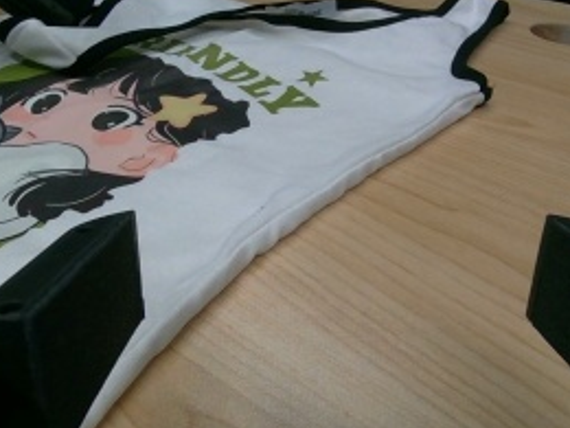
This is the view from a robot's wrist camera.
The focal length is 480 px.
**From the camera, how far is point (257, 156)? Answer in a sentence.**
The camera is 22cm from point (257, 156).

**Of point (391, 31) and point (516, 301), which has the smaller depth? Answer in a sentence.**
Point (516, 301) is closest.

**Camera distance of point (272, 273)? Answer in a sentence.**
It's about 17cm away.

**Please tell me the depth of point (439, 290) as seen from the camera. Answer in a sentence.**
Point (439, 290) sits about 16cm away.

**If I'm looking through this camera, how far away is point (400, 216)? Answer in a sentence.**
I'd say 19cm.

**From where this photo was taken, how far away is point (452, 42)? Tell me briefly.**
Roughly 32cm from the viewpoint.

